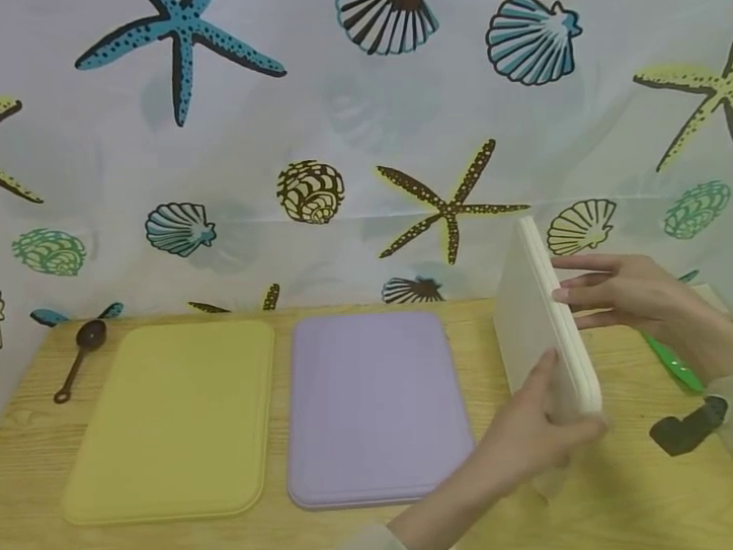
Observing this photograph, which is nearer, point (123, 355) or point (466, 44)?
point (466, 44)

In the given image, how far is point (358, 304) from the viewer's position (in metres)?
0.812

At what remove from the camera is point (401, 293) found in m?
0.808

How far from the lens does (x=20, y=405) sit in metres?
0.687

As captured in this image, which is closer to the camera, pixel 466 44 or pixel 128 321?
pixel 466 44

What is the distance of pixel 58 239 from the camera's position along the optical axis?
67.5 centimetres

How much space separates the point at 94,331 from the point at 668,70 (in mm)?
810

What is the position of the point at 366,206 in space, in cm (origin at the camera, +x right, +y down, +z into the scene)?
(0.0, -9.5, 67.2)

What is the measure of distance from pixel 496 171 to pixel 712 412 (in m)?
0.369

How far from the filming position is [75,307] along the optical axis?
777mm

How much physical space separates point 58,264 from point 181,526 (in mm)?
407

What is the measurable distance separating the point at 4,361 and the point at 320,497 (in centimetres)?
45.0

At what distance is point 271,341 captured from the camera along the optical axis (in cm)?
76.5

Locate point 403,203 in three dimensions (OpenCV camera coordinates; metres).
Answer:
(0.047, -0.099, 0.672)

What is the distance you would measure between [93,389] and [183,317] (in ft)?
0.530

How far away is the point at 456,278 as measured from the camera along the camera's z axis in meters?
0.794

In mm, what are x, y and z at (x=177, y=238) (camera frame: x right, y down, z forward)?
(-243, -53, 689)

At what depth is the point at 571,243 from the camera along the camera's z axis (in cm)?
76.0

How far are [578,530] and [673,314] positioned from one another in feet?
0.927

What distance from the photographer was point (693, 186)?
0.693 m
